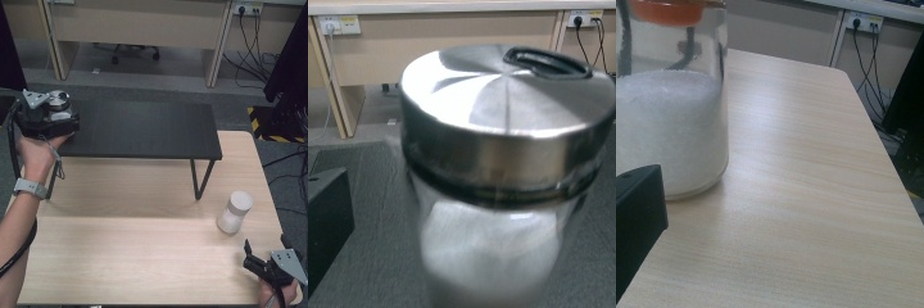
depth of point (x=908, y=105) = 1.32 m
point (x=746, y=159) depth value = 0.23 m
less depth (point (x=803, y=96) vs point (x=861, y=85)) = point (x=803, y=96)
